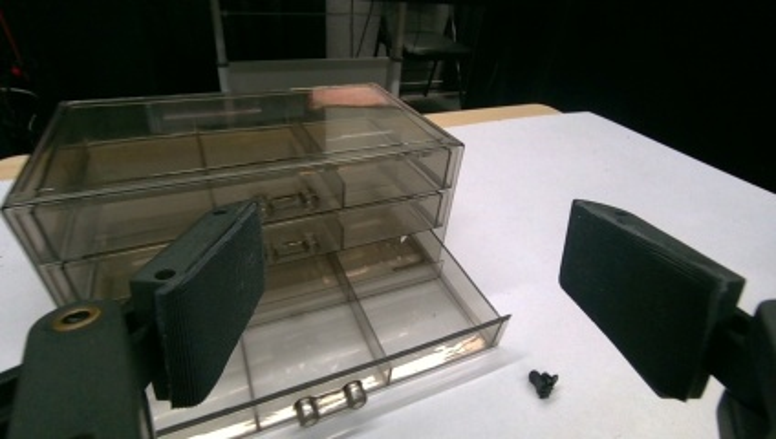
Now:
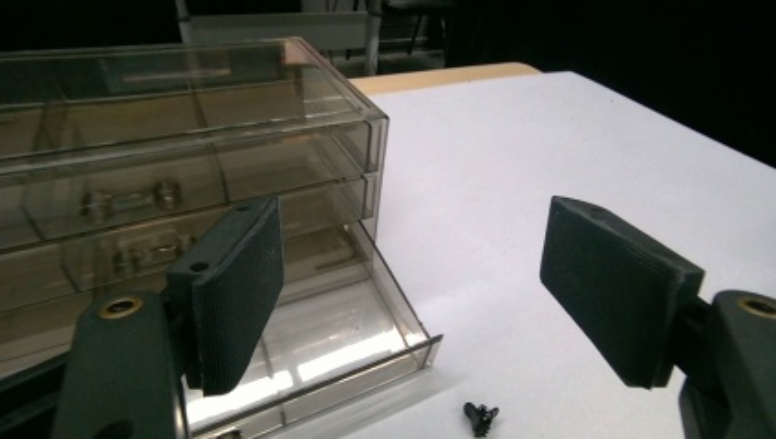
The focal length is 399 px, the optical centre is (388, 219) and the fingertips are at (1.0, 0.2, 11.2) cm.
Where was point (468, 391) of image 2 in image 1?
[531, 364]
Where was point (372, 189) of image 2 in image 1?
[445, 203]
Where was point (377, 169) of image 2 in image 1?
[451, 186]
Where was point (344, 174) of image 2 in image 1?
[415, 192]
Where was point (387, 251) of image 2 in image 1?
[455, 255]
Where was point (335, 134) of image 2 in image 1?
[411, 159]
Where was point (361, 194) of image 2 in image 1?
[434, 207]
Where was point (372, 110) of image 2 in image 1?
[450, 139]
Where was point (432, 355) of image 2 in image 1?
[501, 334]
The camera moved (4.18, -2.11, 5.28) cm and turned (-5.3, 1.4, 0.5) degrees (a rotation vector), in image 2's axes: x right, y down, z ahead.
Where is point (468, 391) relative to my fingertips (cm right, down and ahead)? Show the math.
Match in image 1: (531, 364)
Lens distortion: small
Corrected for the turn = (531, 364) rotated by (5.3, -1.4, -0.5) degrees = (517, 321)
Parallax in y = 321 - 391 = -70 px
Pixels from centre = 321 - 219 = 102 px
Depth = (focal length · move down - pixels from centre · move ahead) / parallax = (399 · (-2.11) - 102 · 5.28) / (-70) = (-841.89 - 538.56) / (-70) = -1380.45 / (-70) = 19.7 cm
Right of the camera = (x - centre x) · depth / focal length = (468 - 388) · 19.7 / 399 = 3.9 cm
Down from the camera = (y - centre y) · depth / focal length = (391 - 219) · 19.7 / 399 = 8.5 cm
Offset = (right, down, depth) - fingertips = (3.9, 8.5, 19.7) - (1.0, 0.2, 11.2) = (2.9, 8.3, 8.5) cm
Would closing now pinch that exact spot? no
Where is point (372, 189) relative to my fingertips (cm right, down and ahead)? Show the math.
Match in image 1: (445, 203)
Lens distortion: small
Corrected for the turn = (445, 203) rotated by (5.3, -1.4, -0.5) degrees = (435, 165)
Parallax in x = 435 - 372 = 63 px
Pixels from centre = 435 - 388 = 47 px
Depth = (focal length · move right - pixels from centre · move ahead) / parallax = (399 · 4.18 - 47 · 5.28) / 63 = (1667.82 - 248.16) / 63 = 1419.66 / 63 = 22.5 cm
Right of the camera = (x - centre x) · depth / focal length = (372 - 388) · 22.5 / 399 = -0.9 cm
Down from the camera = (y - centre y) · depth / focal length = (189 - 219) · 22.5 / 399 = -1.7 cm
Offset = (right, down, depth) - fingertips = (-0.9, -1.7, 22.5) - (1.0, 0.2, 11.2) = (-1.9, -1.9, 11.3) cm
Would closing now pinch that exact spot? no
